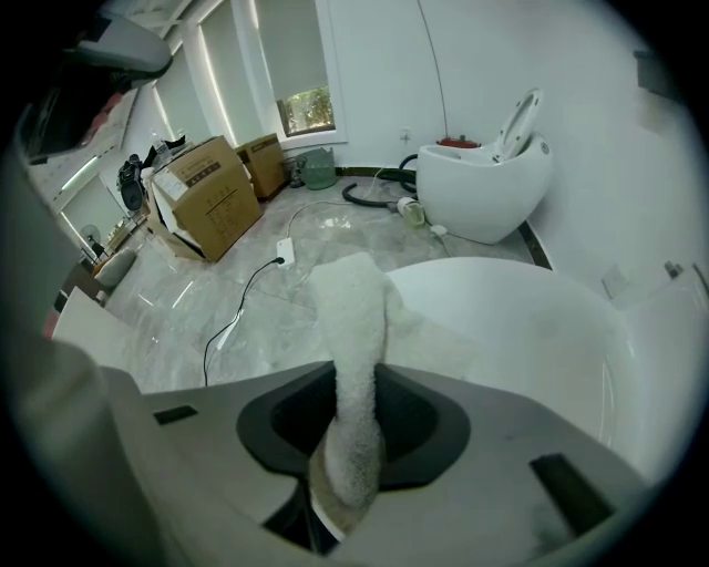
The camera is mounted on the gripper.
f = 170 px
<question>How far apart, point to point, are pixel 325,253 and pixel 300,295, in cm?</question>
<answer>~27.5 cm.</answer>
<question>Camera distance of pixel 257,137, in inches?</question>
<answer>~64.4 in.</answer>
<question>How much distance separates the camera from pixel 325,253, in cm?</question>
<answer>~88.0 cm.</answer>
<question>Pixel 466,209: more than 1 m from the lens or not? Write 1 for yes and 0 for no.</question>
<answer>0</answer>
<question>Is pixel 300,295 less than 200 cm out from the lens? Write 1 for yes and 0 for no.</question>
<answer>1</answer>
